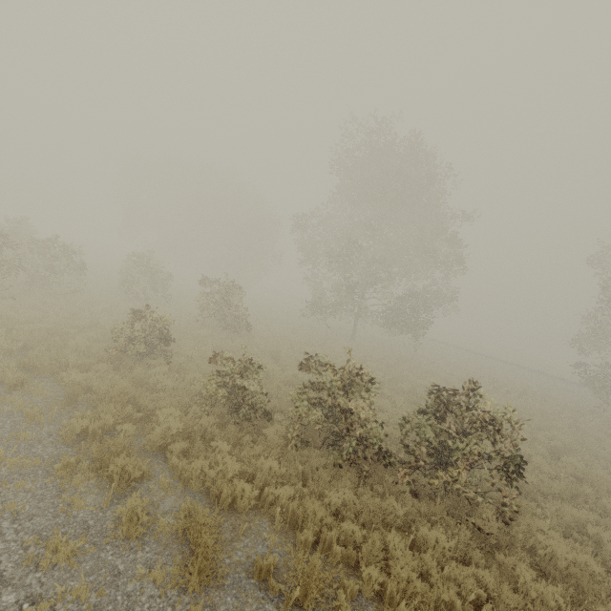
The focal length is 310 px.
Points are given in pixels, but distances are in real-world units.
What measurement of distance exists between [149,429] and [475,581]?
744cm

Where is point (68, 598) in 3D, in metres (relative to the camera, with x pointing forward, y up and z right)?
(3.83, -3.67, -2.98)

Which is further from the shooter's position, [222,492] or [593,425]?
[593,425]

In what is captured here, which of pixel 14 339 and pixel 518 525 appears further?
pixel 14 339

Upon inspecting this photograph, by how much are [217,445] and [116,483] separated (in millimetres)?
2615

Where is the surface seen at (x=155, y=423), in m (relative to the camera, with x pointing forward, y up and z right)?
(7.76, -3.00, -3.82)

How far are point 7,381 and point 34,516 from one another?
14.8 ft

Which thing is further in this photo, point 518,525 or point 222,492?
point 518,525

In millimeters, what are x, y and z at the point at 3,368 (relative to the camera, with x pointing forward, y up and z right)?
(8219, -1708, -8129)

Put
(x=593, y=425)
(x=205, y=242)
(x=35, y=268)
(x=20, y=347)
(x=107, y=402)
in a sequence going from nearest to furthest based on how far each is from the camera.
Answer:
(x=107, y=402) → (x=20, y=347) → (x=35, y=268) → (x=593, y=425) → (x=205, y=242)

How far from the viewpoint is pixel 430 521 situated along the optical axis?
677 centimetres

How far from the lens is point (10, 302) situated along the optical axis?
13305mm

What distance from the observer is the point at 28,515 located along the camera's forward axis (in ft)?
15.5

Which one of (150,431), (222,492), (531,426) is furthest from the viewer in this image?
(531,426)

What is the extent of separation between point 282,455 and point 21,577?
15.8ft

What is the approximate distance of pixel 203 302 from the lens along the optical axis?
18.0m

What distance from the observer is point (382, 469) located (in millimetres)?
7820

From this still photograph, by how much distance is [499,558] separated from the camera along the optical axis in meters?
5.83

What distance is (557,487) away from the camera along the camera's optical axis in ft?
30.4

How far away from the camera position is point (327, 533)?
18.2ft

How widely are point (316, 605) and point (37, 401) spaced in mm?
7776

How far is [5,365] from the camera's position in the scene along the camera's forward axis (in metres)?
8.27
